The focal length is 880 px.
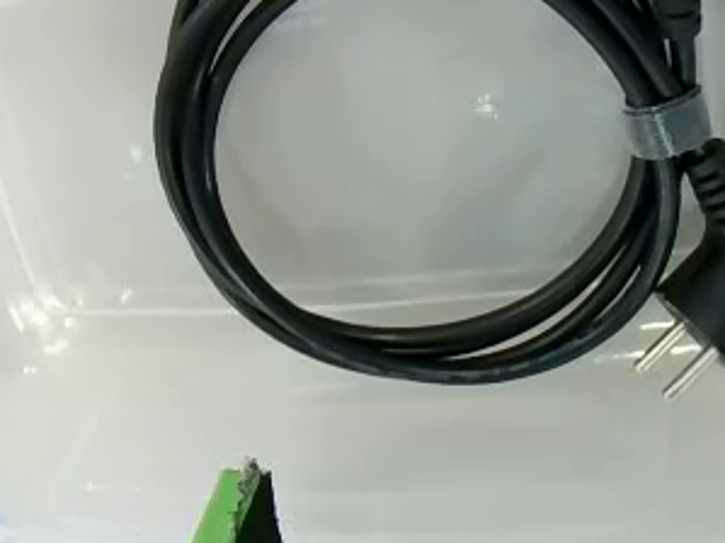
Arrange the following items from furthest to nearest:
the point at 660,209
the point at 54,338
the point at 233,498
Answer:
the point at 54,338, the point at 660,209, the point at 233,498

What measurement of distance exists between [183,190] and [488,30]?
0.10 m

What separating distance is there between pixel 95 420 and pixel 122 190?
81 mm

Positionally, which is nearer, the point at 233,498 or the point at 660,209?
the point at 233,498

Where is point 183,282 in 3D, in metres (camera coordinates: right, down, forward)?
(-0.063, 0.004, 0.301)

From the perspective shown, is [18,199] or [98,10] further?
[18,199]

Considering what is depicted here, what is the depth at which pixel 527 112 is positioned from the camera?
9.48 inches

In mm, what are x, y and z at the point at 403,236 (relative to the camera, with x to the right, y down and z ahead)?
(12, -11, 269)

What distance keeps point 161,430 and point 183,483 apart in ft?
0.09

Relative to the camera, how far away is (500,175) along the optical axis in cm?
25.2

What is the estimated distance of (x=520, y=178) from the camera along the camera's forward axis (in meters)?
0.25

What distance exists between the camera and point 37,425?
30.3 centimetres

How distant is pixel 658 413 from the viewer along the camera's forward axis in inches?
9.45

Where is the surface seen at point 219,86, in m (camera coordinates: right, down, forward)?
(-0.042, -0.053, 0.248)

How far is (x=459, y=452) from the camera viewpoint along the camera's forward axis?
252 millimetres

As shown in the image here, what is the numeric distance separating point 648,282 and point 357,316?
96 millimetres

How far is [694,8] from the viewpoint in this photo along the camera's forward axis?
0.19m

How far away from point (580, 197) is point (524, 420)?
2.68 inches

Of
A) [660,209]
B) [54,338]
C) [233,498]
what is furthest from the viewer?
[54,338]

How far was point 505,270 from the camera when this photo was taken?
26.2cm

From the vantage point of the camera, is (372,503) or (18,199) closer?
(372,503)

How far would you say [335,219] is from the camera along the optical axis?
27.3 cm

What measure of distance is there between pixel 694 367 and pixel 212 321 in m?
0.16
